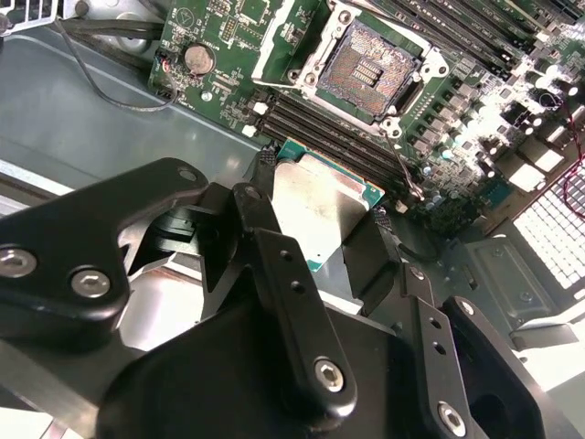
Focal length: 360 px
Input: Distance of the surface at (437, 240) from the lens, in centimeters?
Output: 33.7 centimeters
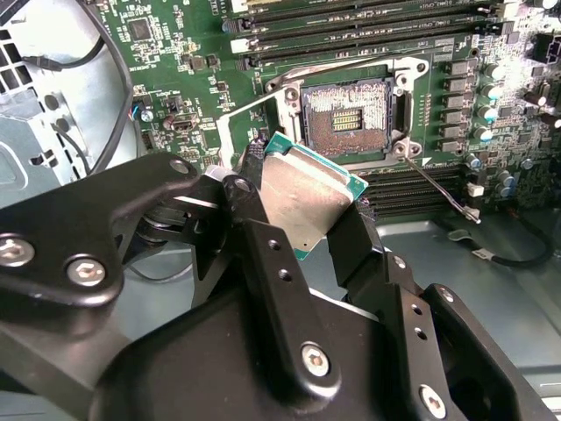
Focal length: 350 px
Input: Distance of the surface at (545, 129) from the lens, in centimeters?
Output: 23.5 centimeters
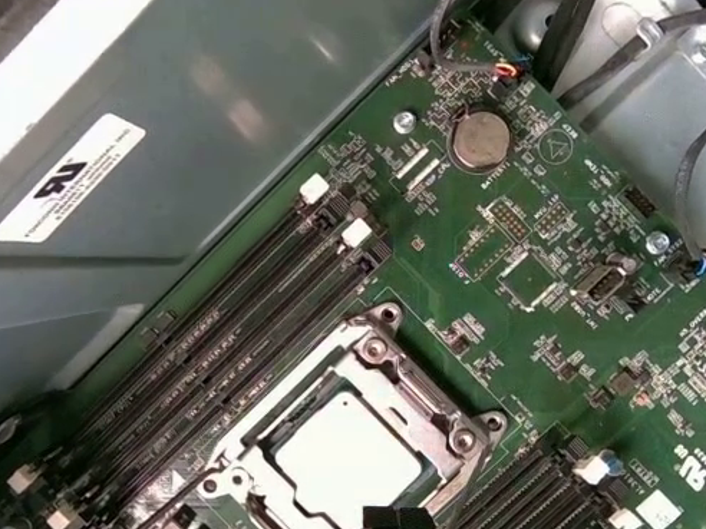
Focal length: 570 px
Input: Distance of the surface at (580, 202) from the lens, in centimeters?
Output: 20.4 centimeters
